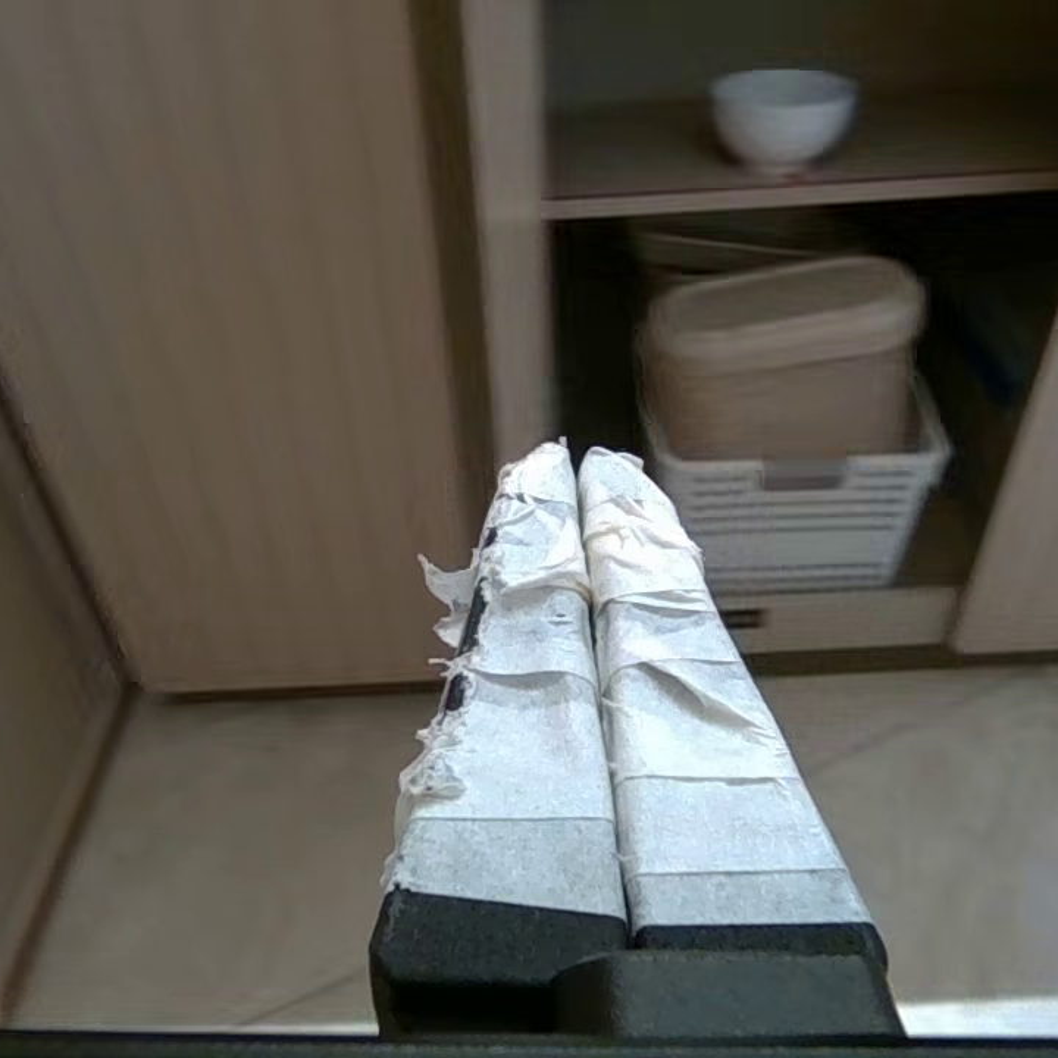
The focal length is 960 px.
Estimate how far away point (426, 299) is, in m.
0.73
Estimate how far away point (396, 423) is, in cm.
80.3
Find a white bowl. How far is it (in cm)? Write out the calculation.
Location: (783, 108)
Edge pixels: (714, 122), (850, 122)
Span in the image = 850 - 714 = 136 px
True span ≈ 10.9 cm
Distance = focal length · true span / span in the image = 960 · 10.9 / 136 = 76.9 cm
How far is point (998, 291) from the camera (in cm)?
102.4
